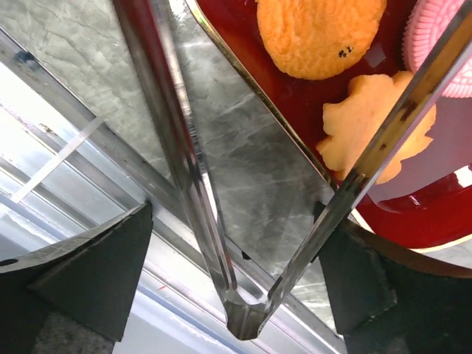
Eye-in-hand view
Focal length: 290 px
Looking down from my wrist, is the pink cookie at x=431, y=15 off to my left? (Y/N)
N
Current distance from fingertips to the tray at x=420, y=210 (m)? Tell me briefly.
It measures 0.094 meters.
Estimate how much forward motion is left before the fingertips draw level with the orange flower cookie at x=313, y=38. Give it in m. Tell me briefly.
0.014 meters from the fingertips.
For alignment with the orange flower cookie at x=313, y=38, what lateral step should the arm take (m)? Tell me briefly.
Should be 0.029 meters right.
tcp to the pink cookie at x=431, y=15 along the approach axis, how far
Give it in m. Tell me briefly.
0.010 meters more.
